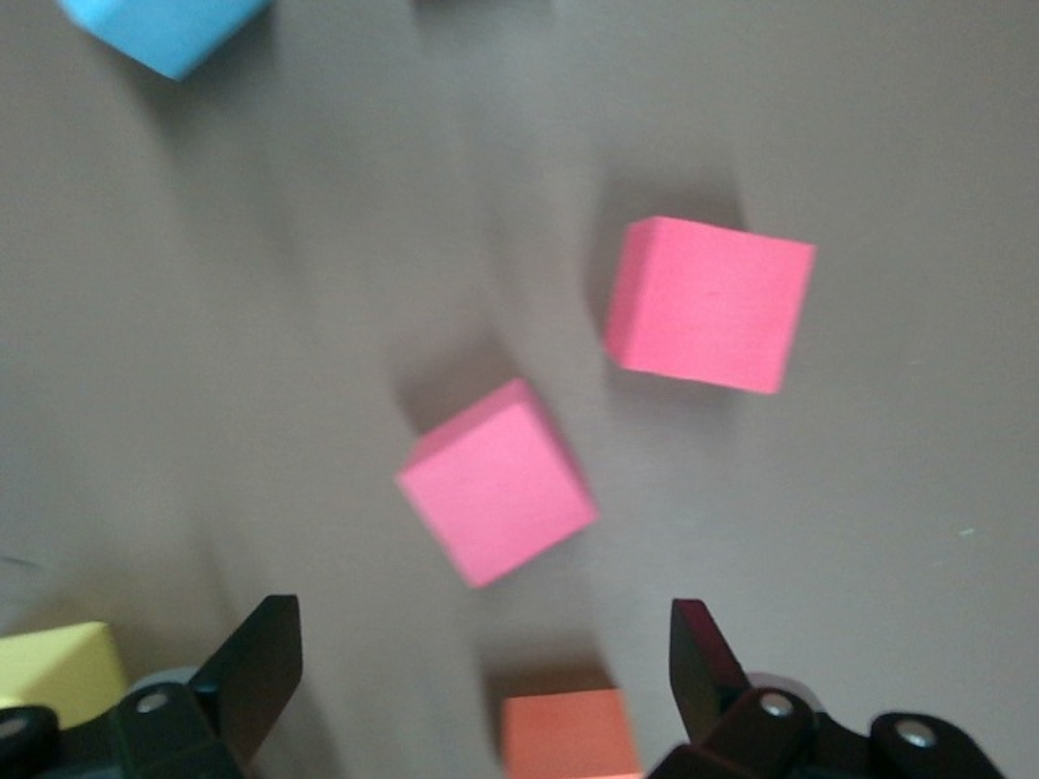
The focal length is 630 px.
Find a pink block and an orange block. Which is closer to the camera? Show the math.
Pink block: pixel (708, 296), depth ≈ 24.1 cm
Orange block: pixel (572, 734), depth ≈ 31.2 cm
Compare the depths: 24.1 < 31.2
Closer: pink block
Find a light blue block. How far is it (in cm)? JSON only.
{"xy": [168, 33], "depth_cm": 24.7}
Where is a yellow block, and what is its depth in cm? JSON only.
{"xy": [67, 669], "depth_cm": 30.2}
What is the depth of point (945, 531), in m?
0.326
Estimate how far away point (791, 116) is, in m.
0.284
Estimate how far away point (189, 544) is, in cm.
32.1
